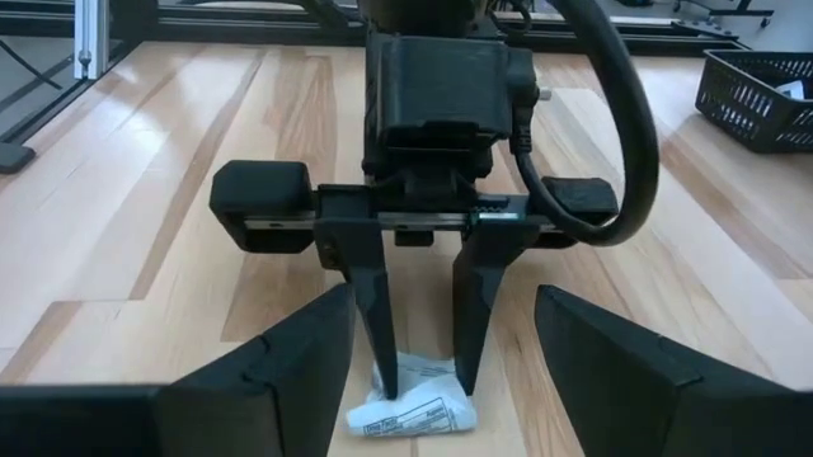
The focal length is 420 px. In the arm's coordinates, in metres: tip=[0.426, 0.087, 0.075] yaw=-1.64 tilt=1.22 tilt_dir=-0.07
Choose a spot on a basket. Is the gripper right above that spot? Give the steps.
Basket: at (760, 116)
Going straight down, the gripper lands at: (431, 436)
Gap right in the image ≈ 0.277 m
Gap up in the image ≈ 0.244 m
Image right, in the arm's axes = (cos(yaw), sin(yaw)) = (cos(-1.64), sin(-1.64)) = (-0.069, -0.998)
Image up, in the arm's axes = (-sin(yaw), cos(yaw)) = (0.998, -0.069)
Move = gap right · image right + gap up · image up = 0.277 · (-0.069, -0.998) + 0.244 · (0.998, -0.069) = (0.224, -0.293) m
Target = tip + move = (0.426, 0.087) + (0.224, -0.293) = (0.650, -0.206) m
Length of the move = √(0.224² + (-0.293)²) = 0.369 m
Lined up (within 0.02 m)? 0.369 ≥ 0.02, so no
